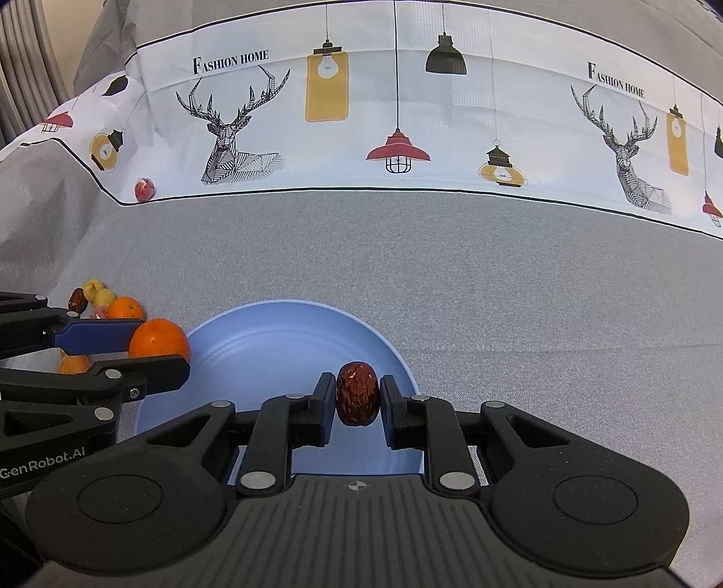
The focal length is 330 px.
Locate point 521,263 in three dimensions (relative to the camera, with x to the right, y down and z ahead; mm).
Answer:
(158, -37, 302)

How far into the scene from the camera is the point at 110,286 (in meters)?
0.31

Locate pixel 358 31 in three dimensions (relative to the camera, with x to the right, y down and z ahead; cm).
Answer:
(0.0, -37.8, 36.7)

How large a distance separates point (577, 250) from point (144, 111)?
0.67 meters

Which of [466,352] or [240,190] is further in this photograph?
[240,190]

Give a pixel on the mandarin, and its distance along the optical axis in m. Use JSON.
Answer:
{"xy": [159, 341], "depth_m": 0.152}

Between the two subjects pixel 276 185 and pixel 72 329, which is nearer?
pixel 72 329

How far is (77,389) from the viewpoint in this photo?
87 millimetres

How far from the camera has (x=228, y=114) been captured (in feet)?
1.43

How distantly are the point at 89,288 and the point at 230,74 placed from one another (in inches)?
14.60

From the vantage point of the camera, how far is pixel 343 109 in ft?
1.36

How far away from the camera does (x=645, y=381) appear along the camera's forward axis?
0.21 metres

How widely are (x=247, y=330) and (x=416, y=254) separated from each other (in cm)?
16.6

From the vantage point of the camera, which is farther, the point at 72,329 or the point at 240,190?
the point at 240,190

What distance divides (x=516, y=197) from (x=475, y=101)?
15.3 cm

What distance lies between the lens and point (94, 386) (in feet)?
0.31

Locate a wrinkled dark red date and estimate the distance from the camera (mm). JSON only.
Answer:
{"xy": [358, 400], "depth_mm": 134}

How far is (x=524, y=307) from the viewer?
272mm

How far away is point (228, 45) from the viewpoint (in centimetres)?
38.3
